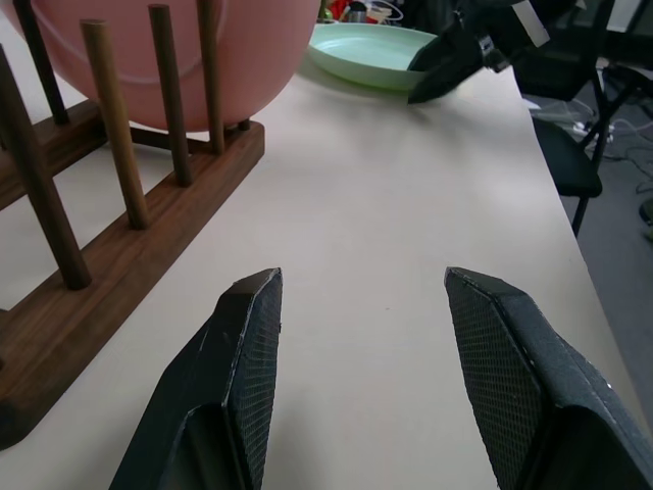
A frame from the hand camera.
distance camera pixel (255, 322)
About 7.8 cm
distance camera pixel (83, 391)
About 13.1 cm
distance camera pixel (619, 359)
About 16.5 cm
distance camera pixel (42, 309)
About 13.2 cm
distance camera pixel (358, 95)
About 37.7 cm
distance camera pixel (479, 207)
About 24.6 cm
